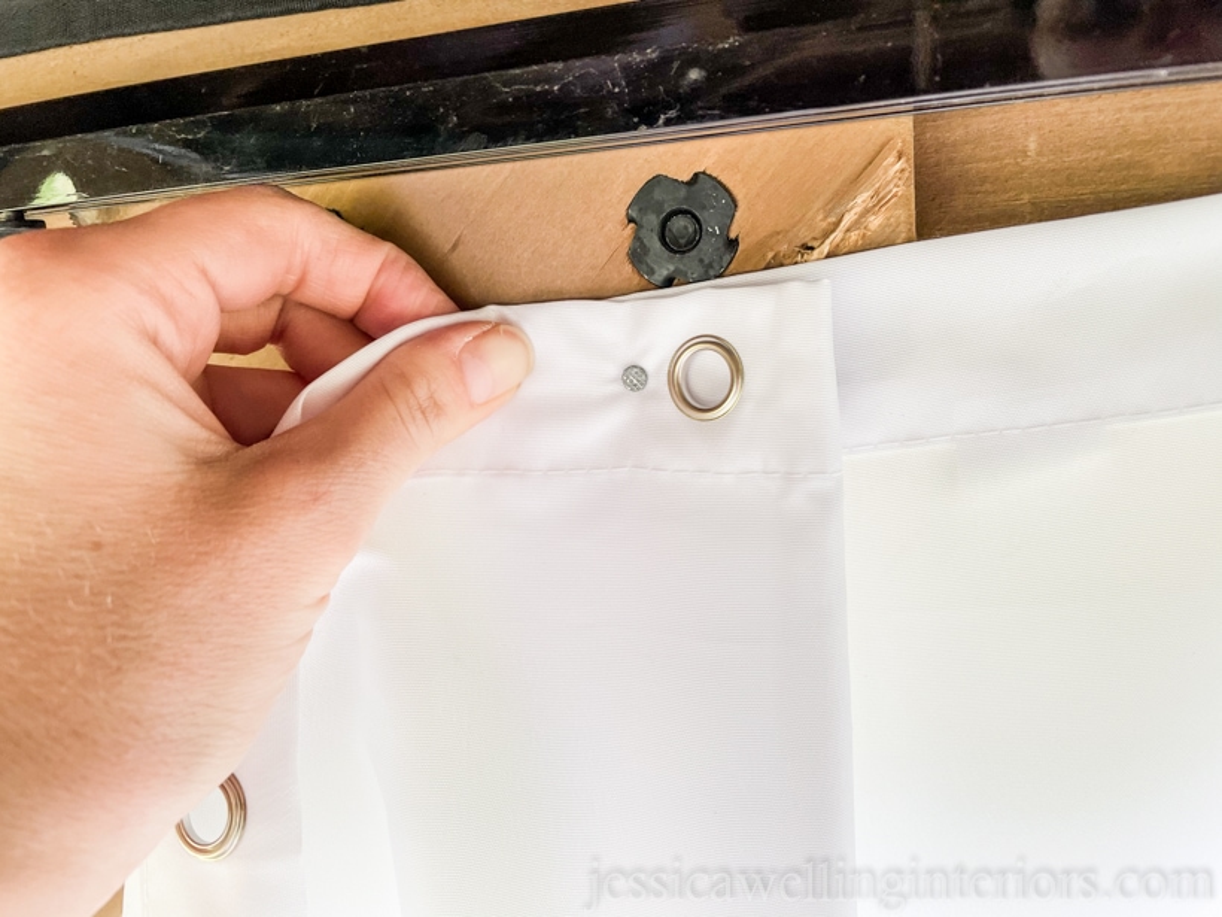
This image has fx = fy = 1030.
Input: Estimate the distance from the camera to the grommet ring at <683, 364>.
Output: 9 in
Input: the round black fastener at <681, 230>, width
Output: 1 in
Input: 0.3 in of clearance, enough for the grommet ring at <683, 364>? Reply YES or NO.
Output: NO
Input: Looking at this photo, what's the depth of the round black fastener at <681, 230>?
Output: 9 in
